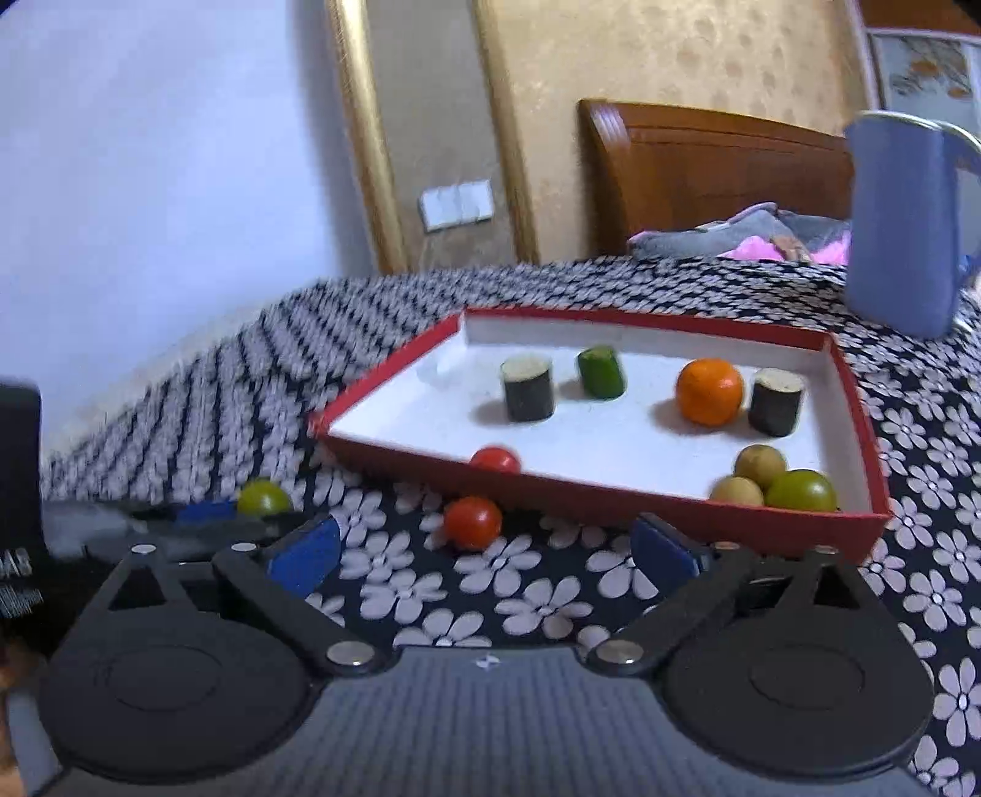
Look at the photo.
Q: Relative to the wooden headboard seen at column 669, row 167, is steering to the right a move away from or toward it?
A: toward
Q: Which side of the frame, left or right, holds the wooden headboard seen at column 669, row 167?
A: right
